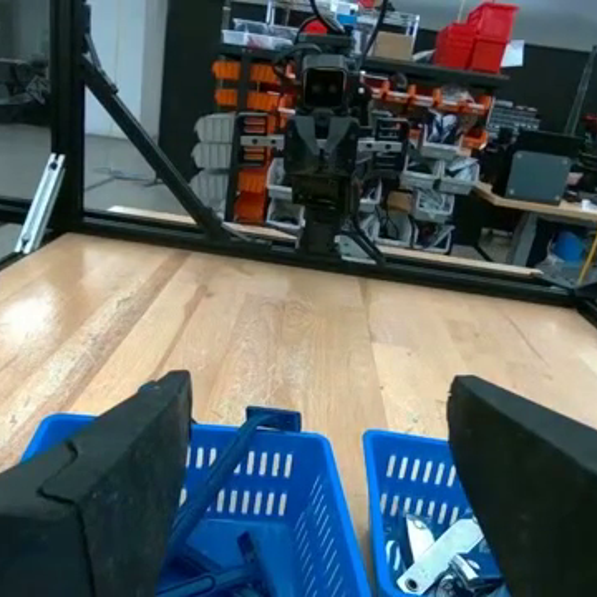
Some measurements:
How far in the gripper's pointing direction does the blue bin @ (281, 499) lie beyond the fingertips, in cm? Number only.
14.9

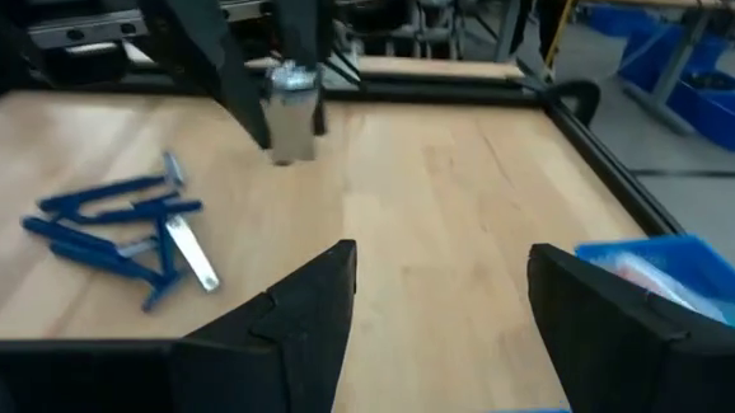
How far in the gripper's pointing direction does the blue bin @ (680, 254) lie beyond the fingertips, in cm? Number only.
18.6

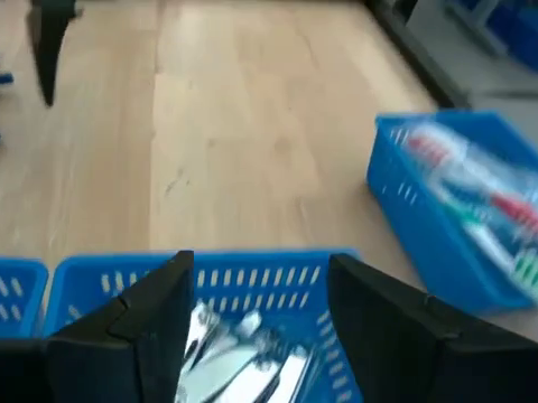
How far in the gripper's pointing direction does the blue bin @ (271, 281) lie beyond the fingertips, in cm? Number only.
7.7

